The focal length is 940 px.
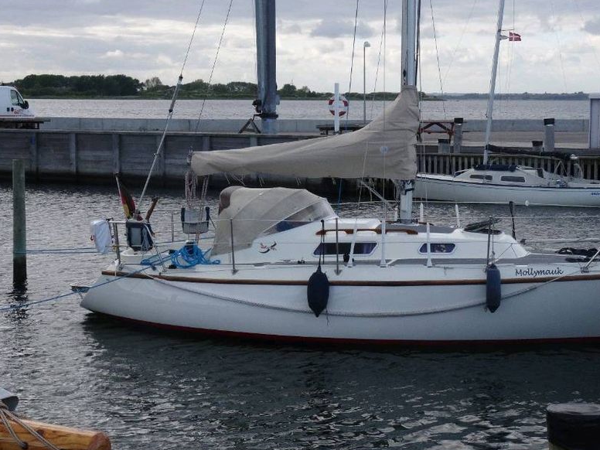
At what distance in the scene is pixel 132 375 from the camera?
14936 millimetres

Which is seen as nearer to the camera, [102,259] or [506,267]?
[506,267]

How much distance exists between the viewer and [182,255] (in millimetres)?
16775

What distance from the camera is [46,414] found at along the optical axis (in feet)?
43.1

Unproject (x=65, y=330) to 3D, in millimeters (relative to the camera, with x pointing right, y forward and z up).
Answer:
(-4382, 17581, -1972)

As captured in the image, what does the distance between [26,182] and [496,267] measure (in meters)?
33.4

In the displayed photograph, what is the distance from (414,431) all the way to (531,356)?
3.86 meters

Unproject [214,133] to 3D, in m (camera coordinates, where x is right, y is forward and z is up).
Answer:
(-3.81, 41.97, 4.08)

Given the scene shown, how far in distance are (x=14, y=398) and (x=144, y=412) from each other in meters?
8.57

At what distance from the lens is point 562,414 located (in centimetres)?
527

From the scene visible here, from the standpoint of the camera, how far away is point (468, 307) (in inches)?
605

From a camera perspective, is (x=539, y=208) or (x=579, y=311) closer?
(x=579, y=311)

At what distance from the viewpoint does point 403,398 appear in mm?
13645

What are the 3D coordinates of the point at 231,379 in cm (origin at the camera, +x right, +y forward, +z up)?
(-107, 1466, -241)

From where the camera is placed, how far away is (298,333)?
1589 centimetres

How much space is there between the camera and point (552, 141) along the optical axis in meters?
36.3

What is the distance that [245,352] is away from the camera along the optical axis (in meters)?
16.0

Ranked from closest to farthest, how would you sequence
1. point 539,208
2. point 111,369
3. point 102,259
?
point 111,369, point 102,259, point 539,208

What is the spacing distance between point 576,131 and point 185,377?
162 ft

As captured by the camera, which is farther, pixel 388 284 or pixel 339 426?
pixel 388 284

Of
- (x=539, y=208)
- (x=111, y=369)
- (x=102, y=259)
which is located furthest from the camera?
(x=539, y=208)

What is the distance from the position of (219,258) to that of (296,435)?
5.00 meters

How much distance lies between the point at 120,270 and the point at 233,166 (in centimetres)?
280
